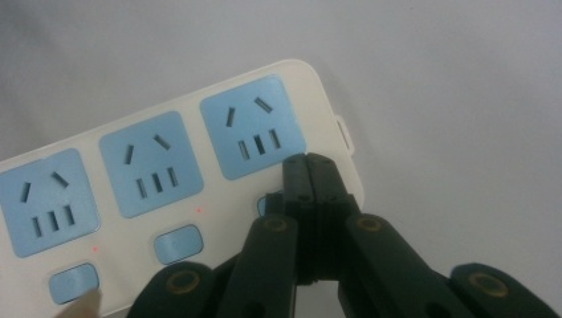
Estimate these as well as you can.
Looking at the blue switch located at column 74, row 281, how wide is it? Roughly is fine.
1 centimeter
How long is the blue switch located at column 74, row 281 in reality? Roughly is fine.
2 centimeters
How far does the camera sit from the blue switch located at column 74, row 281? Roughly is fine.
11 centimeters
